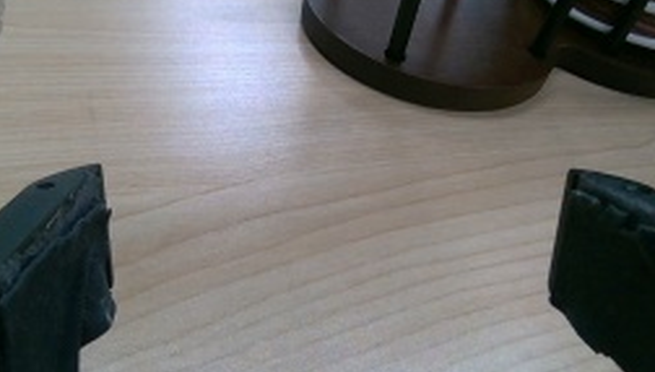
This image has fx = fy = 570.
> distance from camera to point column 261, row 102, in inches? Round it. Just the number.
8
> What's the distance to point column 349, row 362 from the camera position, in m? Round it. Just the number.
0.13
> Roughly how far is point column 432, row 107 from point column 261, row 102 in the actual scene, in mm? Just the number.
65
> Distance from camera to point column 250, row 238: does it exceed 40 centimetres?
No.
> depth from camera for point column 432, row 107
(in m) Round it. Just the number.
0.21
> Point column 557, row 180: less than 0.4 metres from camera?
Yes.
